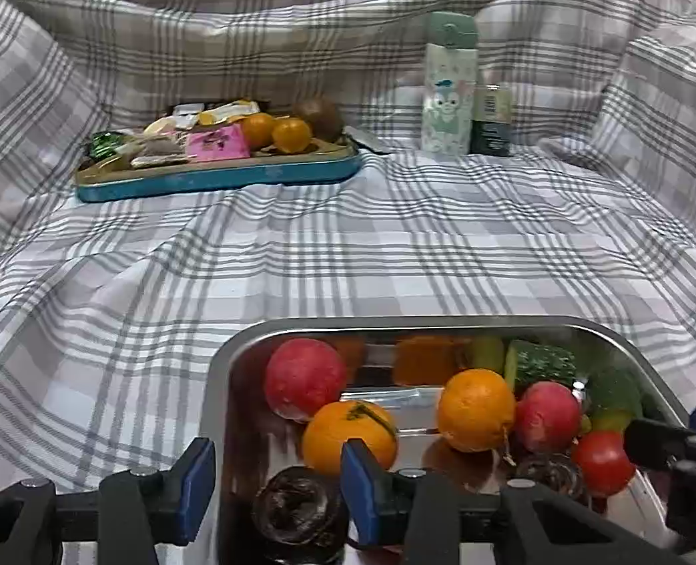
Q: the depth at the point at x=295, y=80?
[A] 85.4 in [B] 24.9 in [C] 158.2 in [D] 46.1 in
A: [B]
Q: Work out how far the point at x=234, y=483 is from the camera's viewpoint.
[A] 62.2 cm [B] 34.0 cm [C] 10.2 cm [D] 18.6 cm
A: [D]
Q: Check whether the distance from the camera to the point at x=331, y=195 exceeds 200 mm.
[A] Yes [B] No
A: [A]
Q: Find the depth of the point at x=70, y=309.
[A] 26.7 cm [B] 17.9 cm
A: [A]
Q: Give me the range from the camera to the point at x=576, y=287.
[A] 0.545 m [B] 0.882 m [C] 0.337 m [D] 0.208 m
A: [C]
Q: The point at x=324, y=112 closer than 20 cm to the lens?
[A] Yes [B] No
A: [B]
